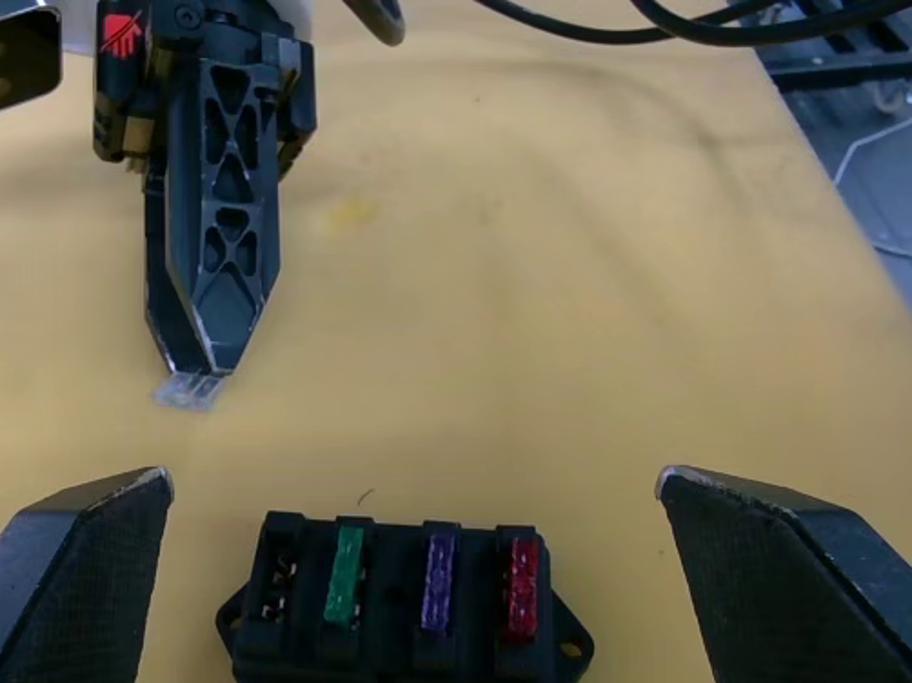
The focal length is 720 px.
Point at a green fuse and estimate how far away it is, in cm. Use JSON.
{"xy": [346, 567], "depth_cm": 13.9}
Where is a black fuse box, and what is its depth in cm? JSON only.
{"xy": [424, 643], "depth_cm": 13.0}
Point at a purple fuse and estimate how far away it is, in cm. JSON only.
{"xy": [440, 567], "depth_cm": 13.7}
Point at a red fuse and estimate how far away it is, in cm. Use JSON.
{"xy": [524, 549], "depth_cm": 13.9}
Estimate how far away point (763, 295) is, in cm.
21.4
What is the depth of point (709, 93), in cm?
27.3
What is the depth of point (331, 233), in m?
0.244
